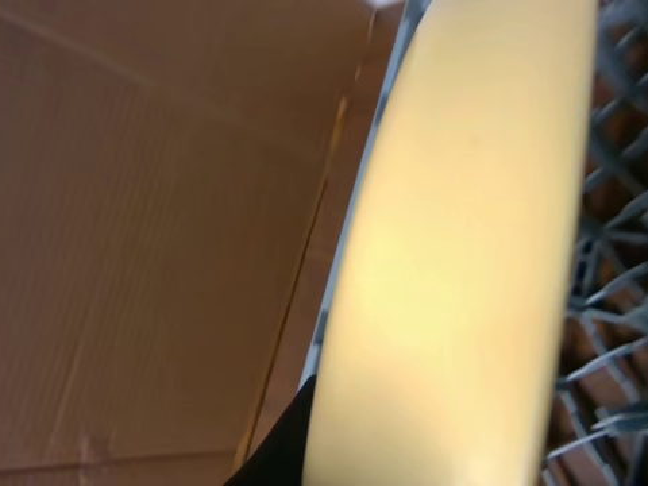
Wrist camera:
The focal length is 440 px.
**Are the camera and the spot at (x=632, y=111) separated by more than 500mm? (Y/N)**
N.

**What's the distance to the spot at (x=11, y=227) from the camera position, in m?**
Roughly 0.394m.

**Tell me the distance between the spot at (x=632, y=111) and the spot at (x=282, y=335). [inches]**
I get 17.4in.

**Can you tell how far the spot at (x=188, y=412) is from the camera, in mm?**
The depth is 516mm.

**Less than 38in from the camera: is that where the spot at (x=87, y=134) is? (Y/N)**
Y.

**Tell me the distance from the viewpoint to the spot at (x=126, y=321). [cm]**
Around 46.1cm.

